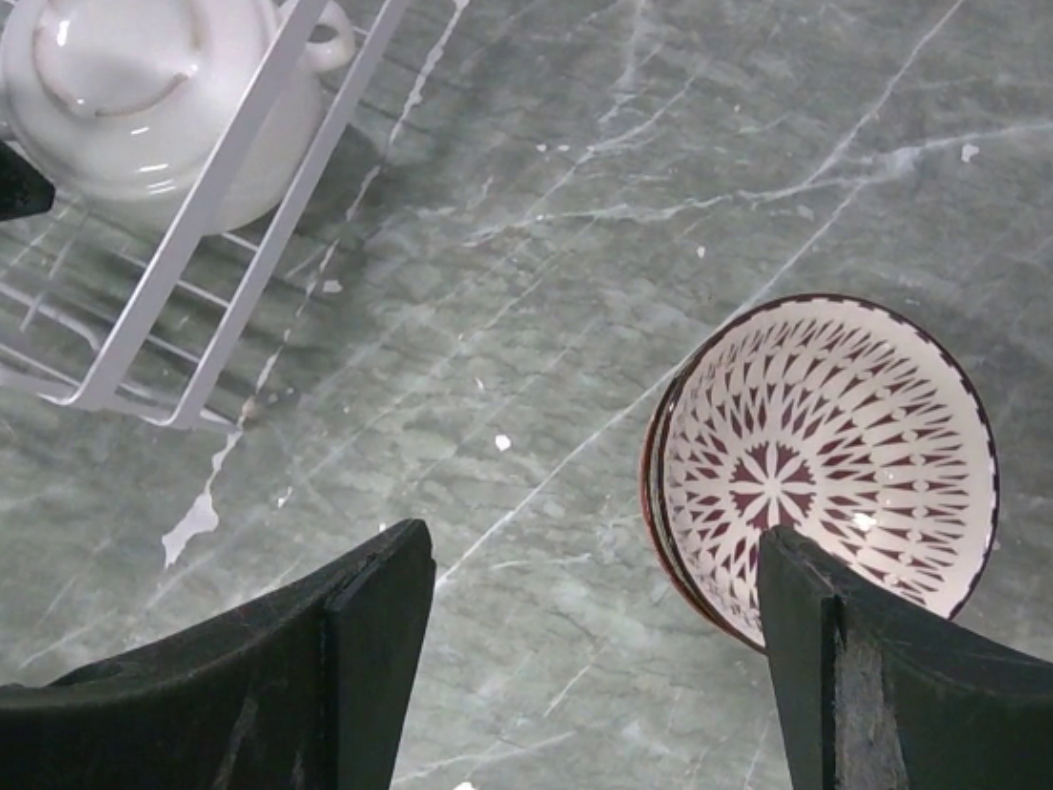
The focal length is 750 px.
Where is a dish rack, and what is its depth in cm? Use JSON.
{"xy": [56, 266], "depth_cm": 36.0}
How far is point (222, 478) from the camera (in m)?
0.351
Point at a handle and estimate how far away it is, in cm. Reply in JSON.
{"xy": [334, 52], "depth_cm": 29.5}
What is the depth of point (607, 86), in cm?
36.8
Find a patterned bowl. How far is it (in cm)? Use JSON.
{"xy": [823, 418], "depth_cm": 27.0}
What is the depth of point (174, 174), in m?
0.276
